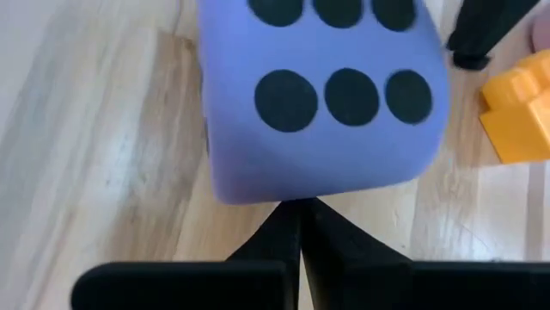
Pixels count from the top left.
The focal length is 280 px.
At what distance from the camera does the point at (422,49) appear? ~8.4 cm
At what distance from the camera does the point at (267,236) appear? ~7.0 cm
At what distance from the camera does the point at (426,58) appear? ~8.4 cm
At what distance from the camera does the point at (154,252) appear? ~13.4 cm
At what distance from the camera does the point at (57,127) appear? ~13.1 cm
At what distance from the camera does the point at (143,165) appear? ~13.8 cm
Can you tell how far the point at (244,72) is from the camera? ~7.0 cm
